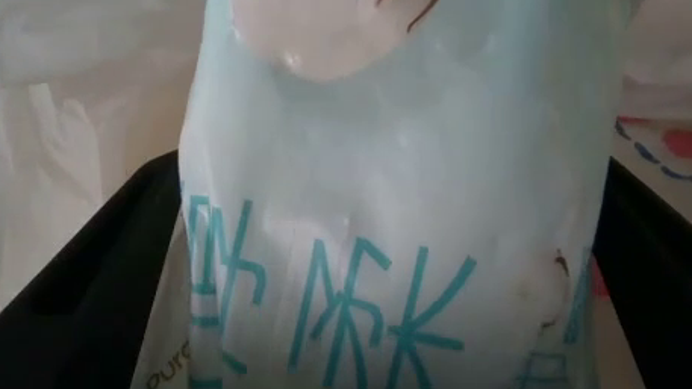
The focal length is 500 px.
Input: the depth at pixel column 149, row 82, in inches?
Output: 7.4 in
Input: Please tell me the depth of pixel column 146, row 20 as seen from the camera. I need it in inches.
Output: 6.8 in
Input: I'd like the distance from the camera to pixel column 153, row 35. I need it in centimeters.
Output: 18.0 cm
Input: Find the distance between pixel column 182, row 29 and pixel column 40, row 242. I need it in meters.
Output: 0.092 m
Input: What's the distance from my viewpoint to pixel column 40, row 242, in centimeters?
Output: 17.0 cm
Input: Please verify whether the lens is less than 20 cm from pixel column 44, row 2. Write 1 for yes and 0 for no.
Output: 1
